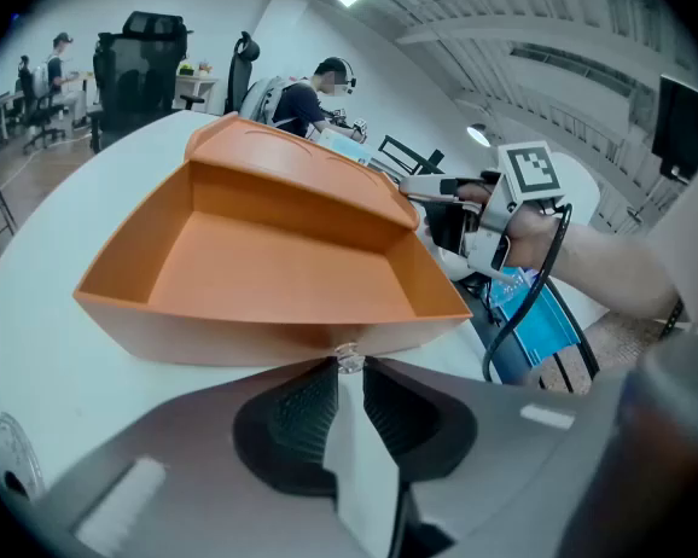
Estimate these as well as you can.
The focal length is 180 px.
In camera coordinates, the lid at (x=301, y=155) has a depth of 6.9 in.
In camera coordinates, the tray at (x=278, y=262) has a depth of 6.1 in.
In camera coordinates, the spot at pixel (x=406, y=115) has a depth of 97.4 in.
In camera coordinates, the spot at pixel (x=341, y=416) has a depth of 4.4 in.
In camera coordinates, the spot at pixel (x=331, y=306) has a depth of 6.2 in.
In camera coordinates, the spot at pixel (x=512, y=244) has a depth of 6.3 in.
